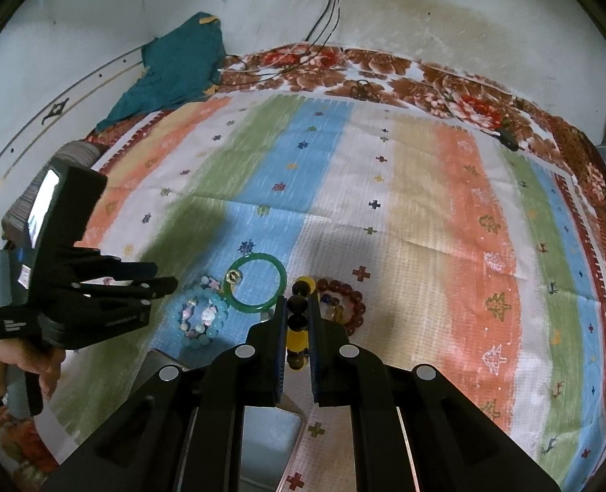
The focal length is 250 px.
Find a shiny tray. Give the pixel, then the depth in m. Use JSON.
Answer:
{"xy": [269, 436], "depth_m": 0.176}

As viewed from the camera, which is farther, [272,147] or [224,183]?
[272,147]

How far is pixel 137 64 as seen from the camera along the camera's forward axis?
2.312ft

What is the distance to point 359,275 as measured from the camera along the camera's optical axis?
0.270 meters

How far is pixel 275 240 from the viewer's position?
305 mm

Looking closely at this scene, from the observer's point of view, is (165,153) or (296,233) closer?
(296,233)

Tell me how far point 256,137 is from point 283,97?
21.2cm

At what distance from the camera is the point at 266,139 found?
17.42 inches

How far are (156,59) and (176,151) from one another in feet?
2.374

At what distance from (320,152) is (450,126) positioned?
356mm

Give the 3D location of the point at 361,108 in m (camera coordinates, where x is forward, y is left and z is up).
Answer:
(0.510, -0.140, 0.328)

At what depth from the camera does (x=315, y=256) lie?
0.286 meters

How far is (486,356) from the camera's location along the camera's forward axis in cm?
20.2

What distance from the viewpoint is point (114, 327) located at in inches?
4.47

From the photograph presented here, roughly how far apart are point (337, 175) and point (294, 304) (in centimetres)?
29.6

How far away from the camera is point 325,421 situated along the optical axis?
0.185 meters

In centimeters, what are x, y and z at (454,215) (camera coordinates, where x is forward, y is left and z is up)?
(31.3, -22.4, 4.5)

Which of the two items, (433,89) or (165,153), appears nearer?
(165,153)

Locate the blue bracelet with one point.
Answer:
[202,316]
